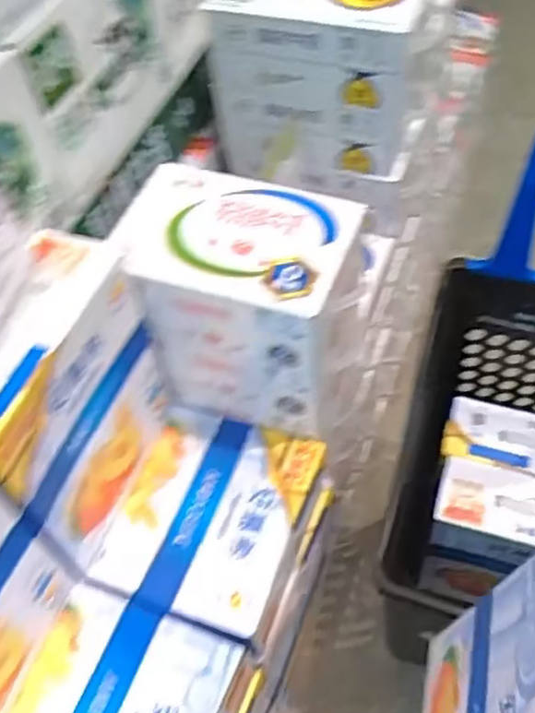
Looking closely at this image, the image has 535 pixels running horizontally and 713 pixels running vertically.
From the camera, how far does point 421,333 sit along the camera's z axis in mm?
1601

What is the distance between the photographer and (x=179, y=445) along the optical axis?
0.984 m

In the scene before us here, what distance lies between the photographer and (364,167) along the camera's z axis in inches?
41.53

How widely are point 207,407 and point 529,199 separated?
520 millimetres

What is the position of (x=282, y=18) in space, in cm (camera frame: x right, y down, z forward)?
(2.0, -43.8, 91.3)

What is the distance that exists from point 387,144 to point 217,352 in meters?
0.414

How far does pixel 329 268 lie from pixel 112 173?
33.8 cm

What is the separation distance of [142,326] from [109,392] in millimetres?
93

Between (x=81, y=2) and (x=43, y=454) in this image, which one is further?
(x=81, y=2)

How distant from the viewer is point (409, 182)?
114.0 cm

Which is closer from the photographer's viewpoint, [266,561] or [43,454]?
[43,454]

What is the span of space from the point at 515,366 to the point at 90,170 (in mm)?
688

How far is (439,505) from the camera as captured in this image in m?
1.028

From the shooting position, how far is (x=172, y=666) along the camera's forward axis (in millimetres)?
801

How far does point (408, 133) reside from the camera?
3.414 feet

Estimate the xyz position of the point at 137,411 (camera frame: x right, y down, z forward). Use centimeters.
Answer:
(-17.1, 7.3, 92.5)

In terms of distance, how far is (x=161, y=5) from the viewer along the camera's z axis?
0.916 metres

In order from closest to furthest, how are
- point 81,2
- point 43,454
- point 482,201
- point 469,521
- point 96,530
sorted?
point 43,454 < point 81,2 < point 96,530 < point 469,521 < point 482,201

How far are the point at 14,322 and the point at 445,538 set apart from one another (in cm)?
71.9

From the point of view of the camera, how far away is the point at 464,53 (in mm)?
1680

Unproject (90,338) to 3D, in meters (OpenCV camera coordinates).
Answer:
(-0.190, -0.020, 0.757)

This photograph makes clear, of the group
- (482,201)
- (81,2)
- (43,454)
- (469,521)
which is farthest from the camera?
(482,201)
